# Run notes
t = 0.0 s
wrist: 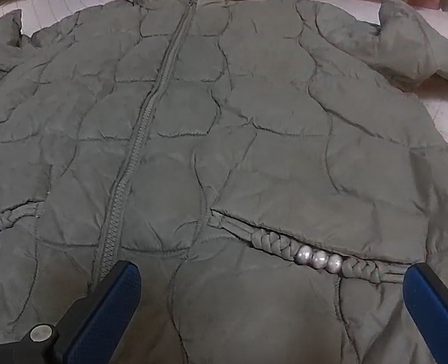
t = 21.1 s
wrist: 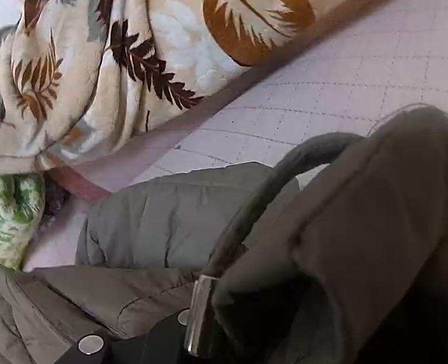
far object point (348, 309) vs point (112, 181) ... point (112, 181)
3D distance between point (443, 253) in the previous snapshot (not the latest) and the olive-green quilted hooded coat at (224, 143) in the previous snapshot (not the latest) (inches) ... 7
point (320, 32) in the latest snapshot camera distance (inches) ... 13
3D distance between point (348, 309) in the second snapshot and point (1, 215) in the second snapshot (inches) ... 21
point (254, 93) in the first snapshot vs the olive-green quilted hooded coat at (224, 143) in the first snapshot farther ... point (254, 93) in the first snapshot
